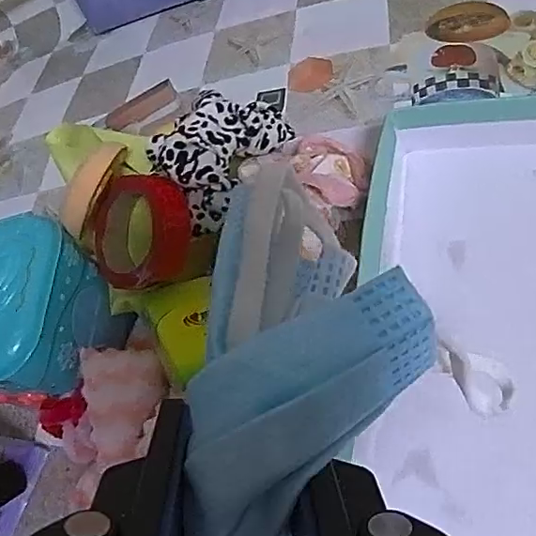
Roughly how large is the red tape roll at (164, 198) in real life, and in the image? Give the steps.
Real span ≈ 5.1 cm
Opposite edges: (141, 175), (141, 288)
Span in pixels = 288 - 175 = 113 px
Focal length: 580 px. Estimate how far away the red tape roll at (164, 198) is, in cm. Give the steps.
Depth = focal length × real span / span in pixels = 580 × 5.1 / 113 = 26.2 cm
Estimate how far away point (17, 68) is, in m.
0.56
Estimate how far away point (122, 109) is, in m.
0.42
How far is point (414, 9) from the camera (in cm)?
33.3
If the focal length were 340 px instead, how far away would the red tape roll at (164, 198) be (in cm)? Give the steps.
Depth = focal length × real span / span in pixels = 340 × 5.1 / 113 = 15.3 cm
